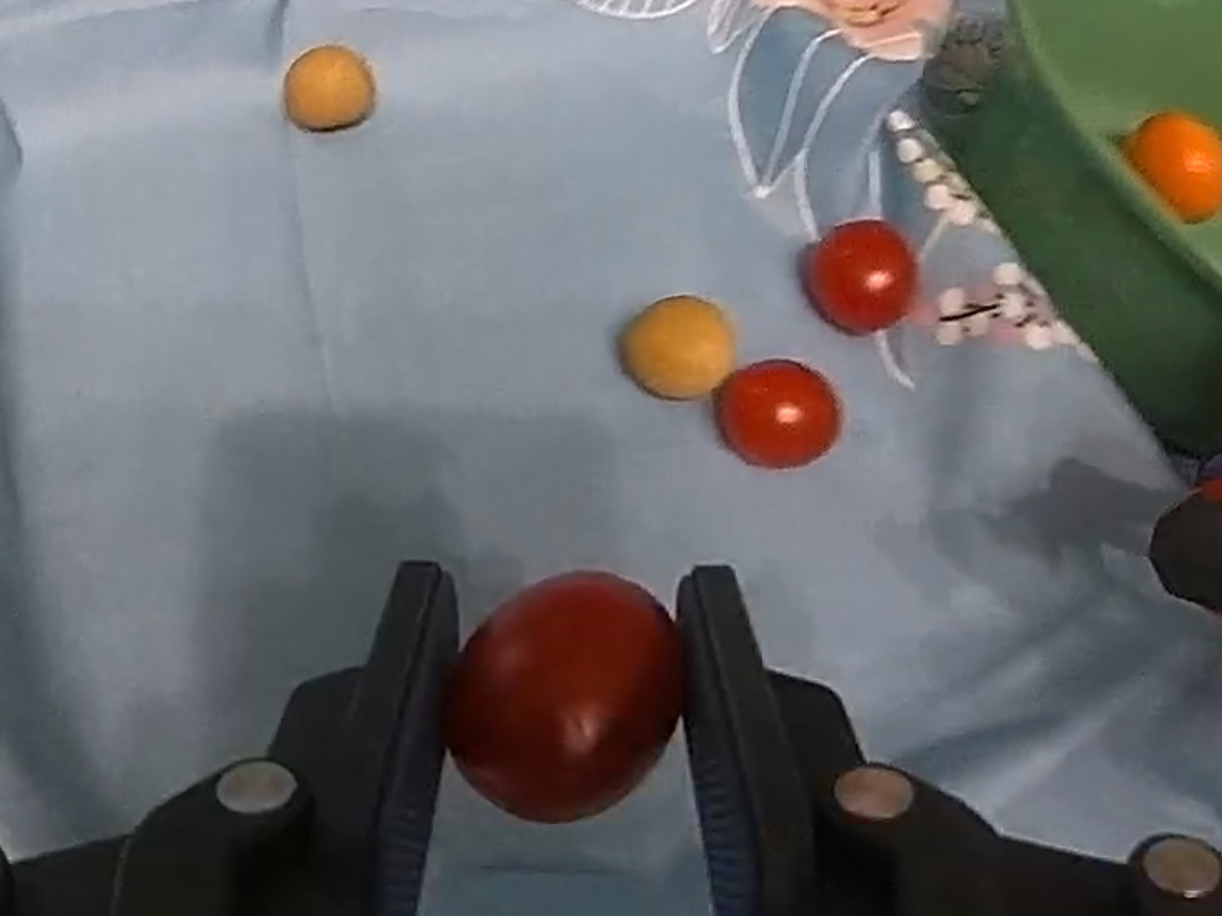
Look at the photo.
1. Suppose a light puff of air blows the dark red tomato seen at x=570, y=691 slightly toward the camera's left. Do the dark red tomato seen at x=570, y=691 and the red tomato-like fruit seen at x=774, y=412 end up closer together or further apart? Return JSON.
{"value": "further apart"}
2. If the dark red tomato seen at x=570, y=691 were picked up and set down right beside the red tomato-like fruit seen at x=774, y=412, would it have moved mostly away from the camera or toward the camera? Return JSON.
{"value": "away from the camera"}
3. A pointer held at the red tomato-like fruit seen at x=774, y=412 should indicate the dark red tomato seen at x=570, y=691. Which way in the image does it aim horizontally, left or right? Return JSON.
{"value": "left"}
